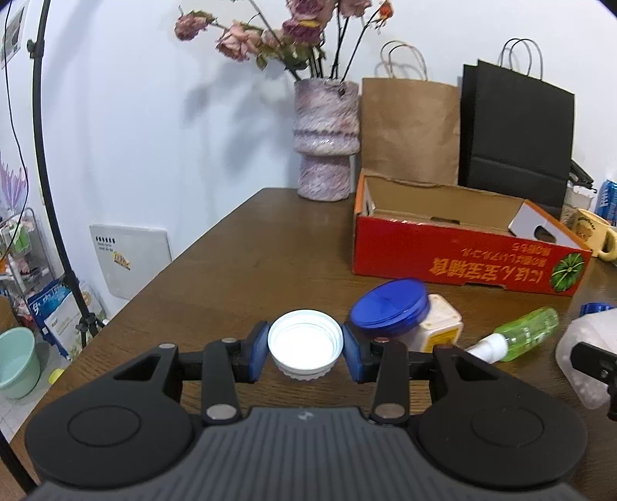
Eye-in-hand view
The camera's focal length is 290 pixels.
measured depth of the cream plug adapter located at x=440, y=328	19.2 centimeters
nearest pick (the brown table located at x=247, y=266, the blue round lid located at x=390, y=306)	the blue round lid
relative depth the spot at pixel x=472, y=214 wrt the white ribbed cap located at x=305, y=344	32.9 centimeters
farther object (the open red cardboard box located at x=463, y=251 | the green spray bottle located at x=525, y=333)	the open red cardboard box
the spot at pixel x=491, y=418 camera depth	4.8 centimeters
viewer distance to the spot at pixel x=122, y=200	80.8 centimeters
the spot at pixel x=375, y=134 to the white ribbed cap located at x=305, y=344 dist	51.5 centimeters
